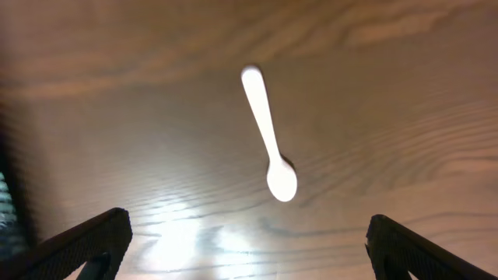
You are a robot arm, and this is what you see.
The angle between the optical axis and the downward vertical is 12°.
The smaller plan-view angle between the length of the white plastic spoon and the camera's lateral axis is 70°.
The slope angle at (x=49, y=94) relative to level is 0°.
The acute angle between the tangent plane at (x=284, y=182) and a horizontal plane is 0°.
